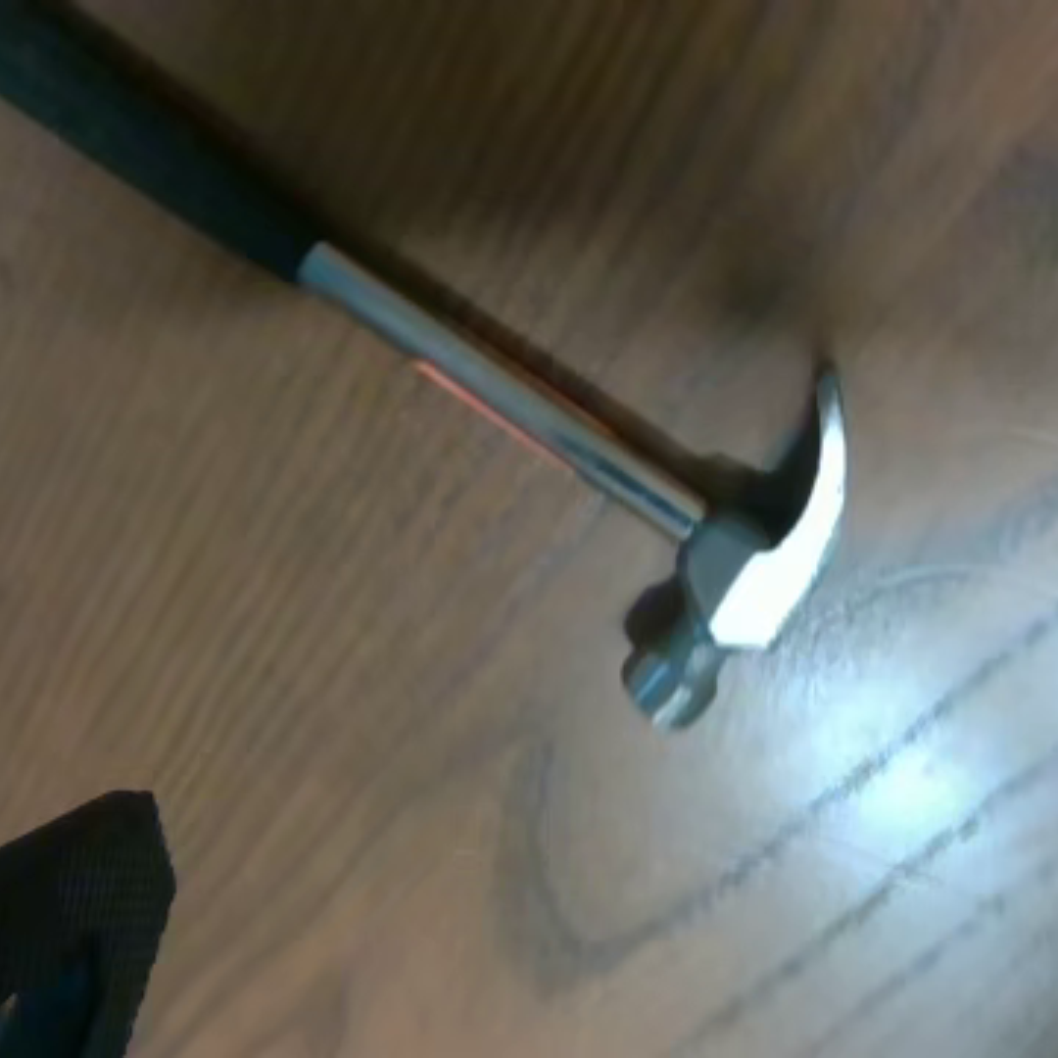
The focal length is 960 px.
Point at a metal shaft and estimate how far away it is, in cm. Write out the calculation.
Position in the image: (462, 362)
Endpoints: (307, 260), (701, 522)
Span in the image = sqrt((701 - 307)^2 + (522 - 260)^2) = 473 px
Real span ≈ 8.0 cm
Depth = focal length * real span / span in the image = 960 * 8.0 / 473 = 16.2 cm
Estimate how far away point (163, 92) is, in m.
0.166
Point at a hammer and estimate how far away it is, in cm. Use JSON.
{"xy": [24, 45], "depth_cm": 16.0}
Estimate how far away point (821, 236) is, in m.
0.153
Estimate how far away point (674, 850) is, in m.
0.190
